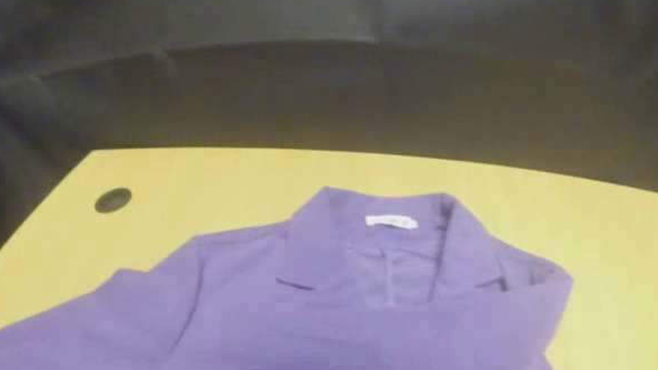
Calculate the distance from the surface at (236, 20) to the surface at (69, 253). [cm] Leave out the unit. 36.9
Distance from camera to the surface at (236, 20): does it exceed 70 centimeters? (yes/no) No
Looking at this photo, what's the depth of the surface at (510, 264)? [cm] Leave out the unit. 28.6
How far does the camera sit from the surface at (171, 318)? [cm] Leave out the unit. 23.3
